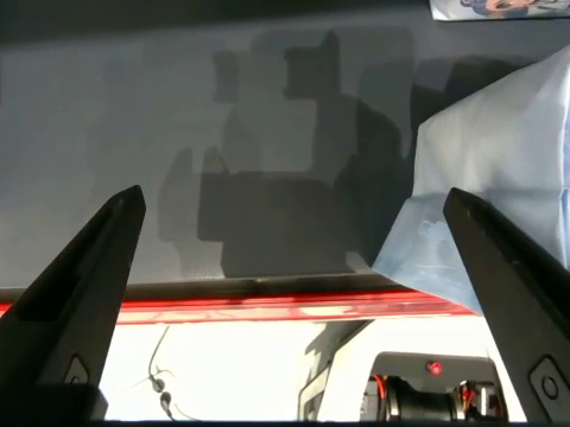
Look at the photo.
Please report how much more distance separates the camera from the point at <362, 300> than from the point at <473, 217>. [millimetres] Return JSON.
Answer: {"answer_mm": 85}
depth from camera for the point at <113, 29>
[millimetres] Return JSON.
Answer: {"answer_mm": 199}
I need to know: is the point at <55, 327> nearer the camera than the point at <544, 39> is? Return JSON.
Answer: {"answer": true}
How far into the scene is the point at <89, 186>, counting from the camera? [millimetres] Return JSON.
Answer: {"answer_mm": 196}
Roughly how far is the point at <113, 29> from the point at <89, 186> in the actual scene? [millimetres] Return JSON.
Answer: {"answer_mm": 83}
